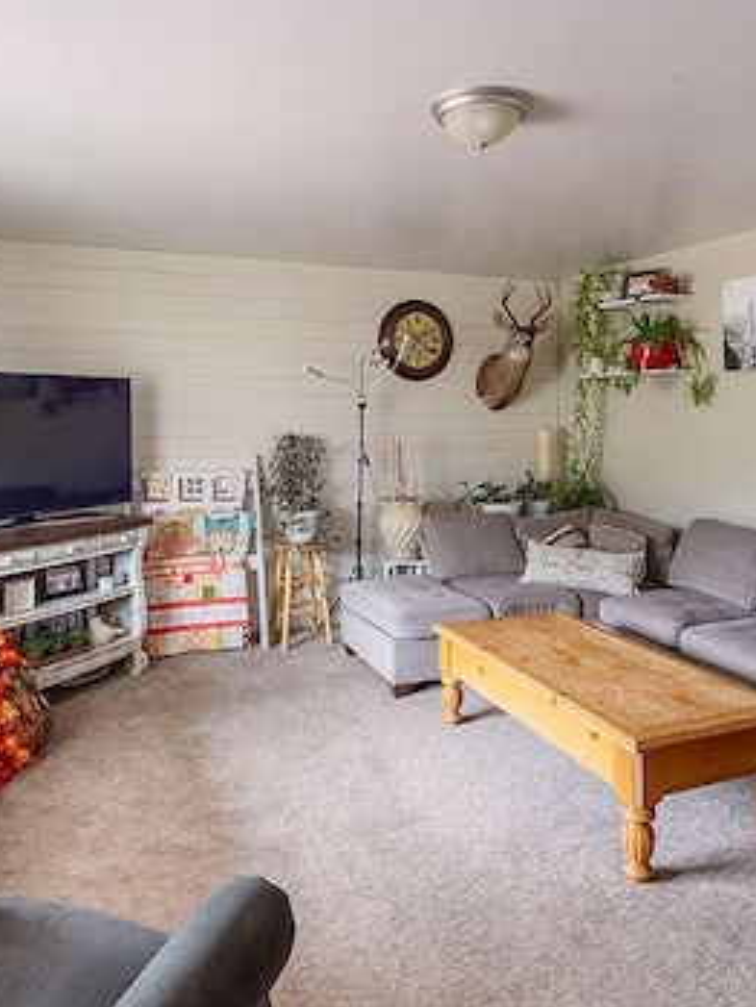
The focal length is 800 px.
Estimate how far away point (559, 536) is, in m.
4.602
